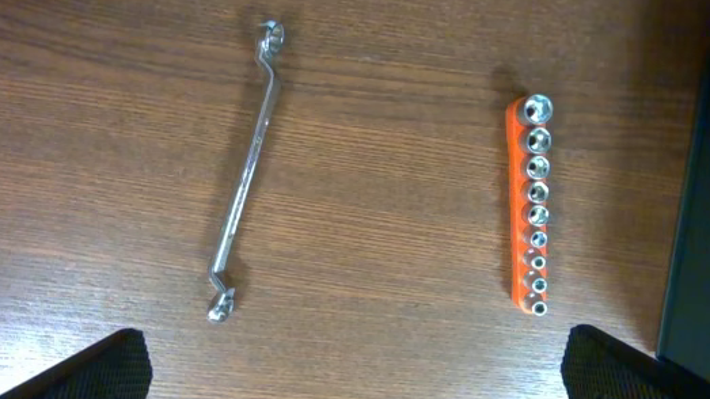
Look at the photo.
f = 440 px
jaw tip to the wrench seen at (269, 45) distance	7 in
